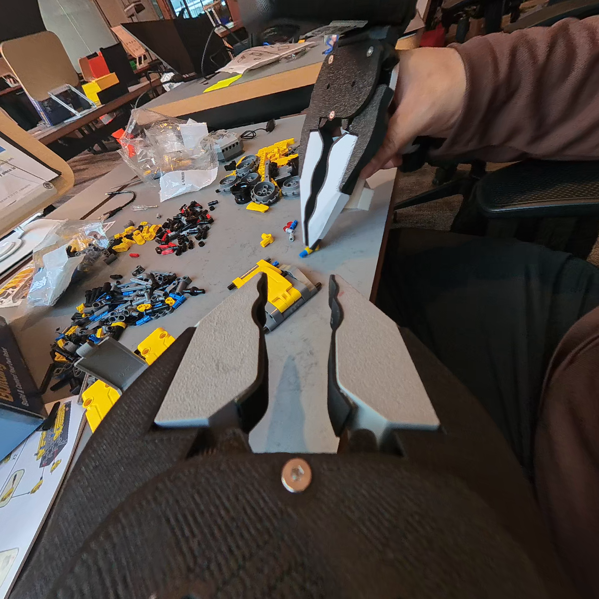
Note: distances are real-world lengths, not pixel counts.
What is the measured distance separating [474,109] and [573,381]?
232 mm

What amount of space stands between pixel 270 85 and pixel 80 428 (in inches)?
26.94

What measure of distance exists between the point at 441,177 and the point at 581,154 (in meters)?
1.080

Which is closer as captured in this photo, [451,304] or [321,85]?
[321,85]

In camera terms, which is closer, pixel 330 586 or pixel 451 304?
pixel 330 586

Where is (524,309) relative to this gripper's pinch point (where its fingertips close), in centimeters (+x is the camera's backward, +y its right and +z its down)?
(-10.3, 23.0, 2.5)

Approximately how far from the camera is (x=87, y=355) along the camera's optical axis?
0.153 metres

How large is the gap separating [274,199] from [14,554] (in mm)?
376

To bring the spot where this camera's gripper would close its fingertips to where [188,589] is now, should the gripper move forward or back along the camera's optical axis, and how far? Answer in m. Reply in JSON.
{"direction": "back", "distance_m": 0.115}

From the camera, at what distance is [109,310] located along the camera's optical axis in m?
0.283

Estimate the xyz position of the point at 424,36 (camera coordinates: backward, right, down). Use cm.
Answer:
(-214.1, 106.5, -224.5)

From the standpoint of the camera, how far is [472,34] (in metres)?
2.397

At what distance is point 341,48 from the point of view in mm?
196

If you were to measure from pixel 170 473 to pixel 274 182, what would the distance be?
380mm

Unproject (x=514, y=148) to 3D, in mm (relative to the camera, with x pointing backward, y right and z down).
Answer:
(-240, 205, -144)

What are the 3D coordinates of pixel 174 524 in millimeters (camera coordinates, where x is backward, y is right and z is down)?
(-43, -22, 39)

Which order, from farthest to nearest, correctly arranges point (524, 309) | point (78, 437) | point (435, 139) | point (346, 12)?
1. point (524, 309)
2. point (435, 139)
3. point (78, 437)
4. point (346, 12)

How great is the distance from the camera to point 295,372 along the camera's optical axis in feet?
0.614

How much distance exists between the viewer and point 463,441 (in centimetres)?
5.9

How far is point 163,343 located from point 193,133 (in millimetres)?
454

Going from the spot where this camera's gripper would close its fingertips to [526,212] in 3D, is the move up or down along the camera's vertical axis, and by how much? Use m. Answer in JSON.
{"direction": "up", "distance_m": 0.067}

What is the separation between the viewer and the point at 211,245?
1.070 feet

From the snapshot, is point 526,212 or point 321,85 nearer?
point 321,85

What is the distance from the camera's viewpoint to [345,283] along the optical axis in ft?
0.398

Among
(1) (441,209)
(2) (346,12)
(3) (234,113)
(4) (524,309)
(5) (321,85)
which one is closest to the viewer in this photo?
(2) (346,12)

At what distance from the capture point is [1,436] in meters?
0.190

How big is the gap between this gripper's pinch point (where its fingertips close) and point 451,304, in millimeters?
231
